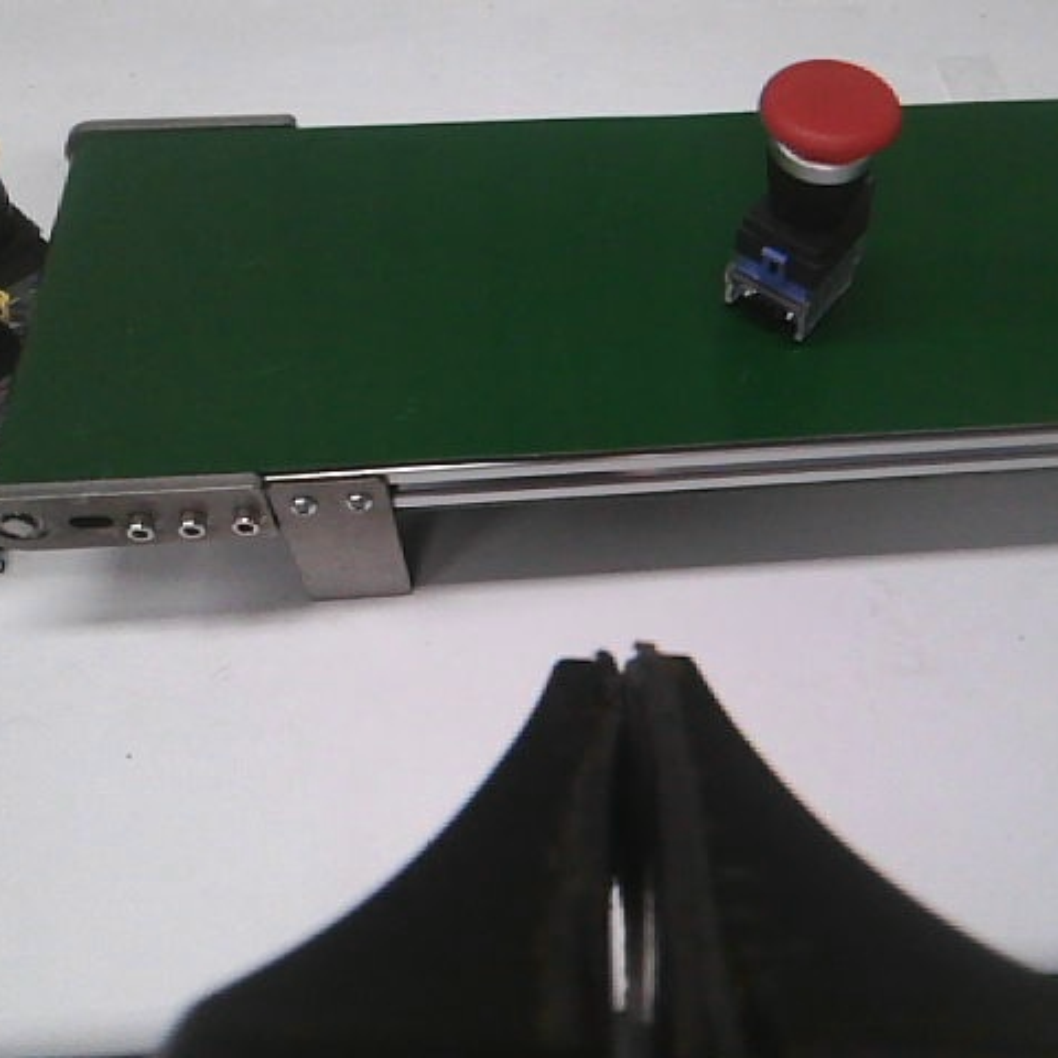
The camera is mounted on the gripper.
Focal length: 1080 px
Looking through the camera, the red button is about 28.6 cm away.
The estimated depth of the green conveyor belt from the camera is 34.3 cm.
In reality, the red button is 3.7 cm wide.
